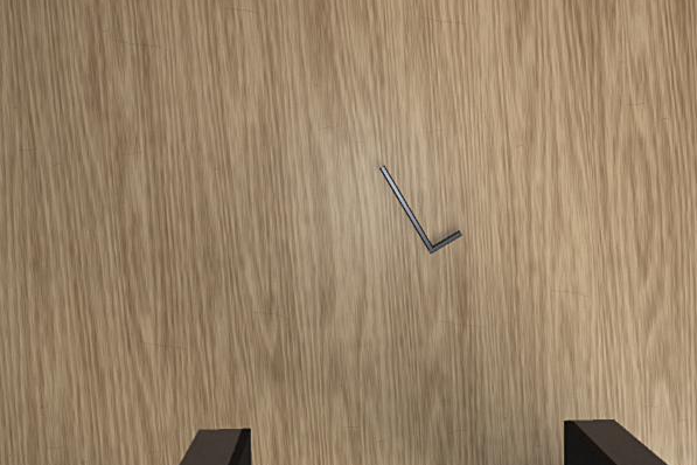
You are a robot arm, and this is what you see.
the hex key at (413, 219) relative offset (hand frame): right by 0.032 m, up by 0.041 m, forward by 0.246 m
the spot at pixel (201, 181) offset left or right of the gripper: left by 0.102 m
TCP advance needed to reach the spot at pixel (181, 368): 0.256 m
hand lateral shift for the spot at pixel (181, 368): left by 0.116 m
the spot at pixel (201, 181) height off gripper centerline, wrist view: up by 0.065 m
